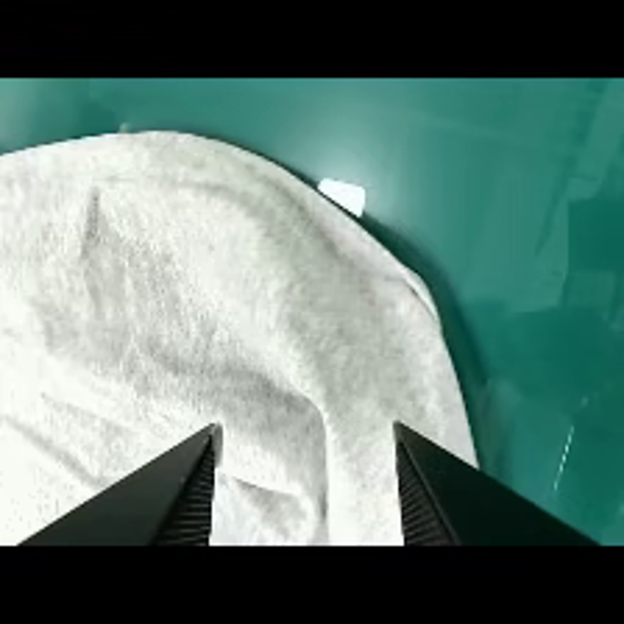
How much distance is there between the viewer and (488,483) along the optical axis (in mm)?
126

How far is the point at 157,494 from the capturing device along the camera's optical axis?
0.406 ft

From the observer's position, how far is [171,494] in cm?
12.6

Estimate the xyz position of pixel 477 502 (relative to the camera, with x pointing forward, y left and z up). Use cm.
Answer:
(11.7, -3.8, -2.9)

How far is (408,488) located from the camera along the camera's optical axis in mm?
150

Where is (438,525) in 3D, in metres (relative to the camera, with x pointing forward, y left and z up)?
(0.126, -0.033, -0.035)

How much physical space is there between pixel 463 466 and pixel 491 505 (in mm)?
21

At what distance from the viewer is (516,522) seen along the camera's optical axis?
10.9 centimetres

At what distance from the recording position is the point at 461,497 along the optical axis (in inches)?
4.74

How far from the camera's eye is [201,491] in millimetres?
147

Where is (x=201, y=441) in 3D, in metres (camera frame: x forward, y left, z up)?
(0.154, 0.017, -0.023)

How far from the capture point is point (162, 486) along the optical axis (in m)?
0.13

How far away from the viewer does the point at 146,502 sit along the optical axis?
12.0 centimetres
